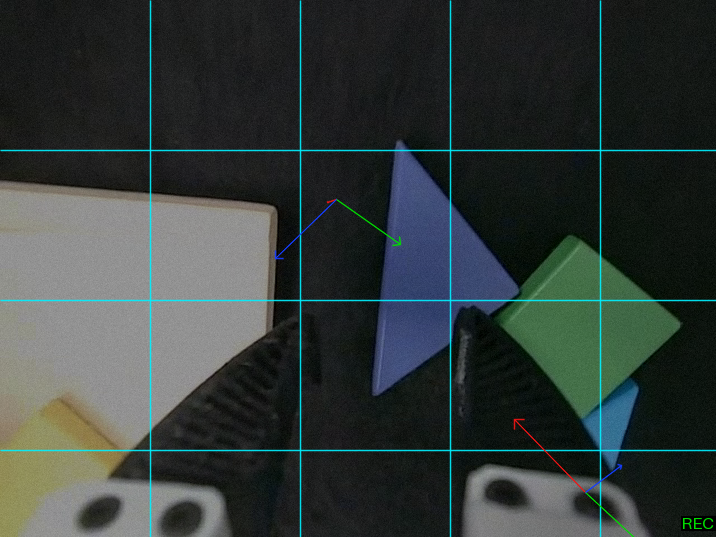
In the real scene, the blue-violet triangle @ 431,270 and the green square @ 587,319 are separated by four centimetres, point to point.
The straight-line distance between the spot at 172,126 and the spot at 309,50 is four centimetres.
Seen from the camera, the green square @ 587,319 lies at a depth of thirteen centimetres.
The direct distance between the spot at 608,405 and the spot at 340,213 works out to nine centimetres.
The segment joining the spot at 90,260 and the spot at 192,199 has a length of three centimetres.
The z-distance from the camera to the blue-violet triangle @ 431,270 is twelve centimetres.
